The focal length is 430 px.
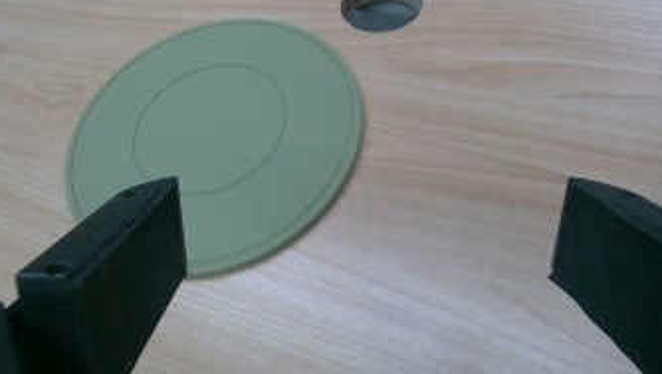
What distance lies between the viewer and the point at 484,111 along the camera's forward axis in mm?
213

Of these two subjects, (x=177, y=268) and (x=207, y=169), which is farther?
(x=207, y=169)

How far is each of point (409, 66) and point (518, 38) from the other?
6.2 centimetres

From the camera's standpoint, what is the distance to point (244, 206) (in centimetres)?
20.7

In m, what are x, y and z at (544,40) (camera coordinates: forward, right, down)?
(0.228, 0.115, -0.079)

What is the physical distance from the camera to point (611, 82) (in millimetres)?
211

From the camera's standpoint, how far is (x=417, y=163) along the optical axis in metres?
0.20

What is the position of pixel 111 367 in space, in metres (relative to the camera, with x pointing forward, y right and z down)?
(0.067, -0.034, 0.028)

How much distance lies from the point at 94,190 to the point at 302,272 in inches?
4.75

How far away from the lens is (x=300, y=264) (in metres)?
0.19

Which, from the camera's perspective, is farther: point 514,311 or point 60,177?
point 60,177

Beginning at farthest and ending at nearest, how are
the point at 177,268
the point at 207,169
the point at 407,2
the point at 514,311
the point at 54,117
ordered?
the point at 407,2
the point at 54,117
the point at 207,169
the point at 514,311
the point at 177,268

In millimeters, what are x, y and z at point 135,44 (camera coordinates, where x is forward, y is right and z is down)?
(272, -125, -92)

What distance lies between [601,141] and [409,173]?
90 millimetres

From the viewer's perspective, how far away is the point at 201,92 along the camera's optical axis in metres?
0.24

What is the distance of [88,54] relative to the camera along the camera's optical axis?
27.3 cm

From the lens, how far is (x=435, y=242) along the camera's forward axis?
18.6cm

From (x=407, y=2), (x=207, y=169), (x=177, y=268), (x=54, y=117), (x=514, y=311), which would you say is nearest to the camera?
(x=177, y=268)

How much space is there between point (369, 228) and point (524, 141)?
85 millimetres

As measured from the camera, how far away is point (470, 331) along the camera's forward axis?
0.17 meters

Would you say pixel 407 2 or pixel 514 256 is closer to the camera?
pixel 514 256

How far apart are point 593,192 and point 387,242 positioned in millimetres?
115

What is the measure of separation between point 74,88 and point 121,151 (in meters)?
0.07
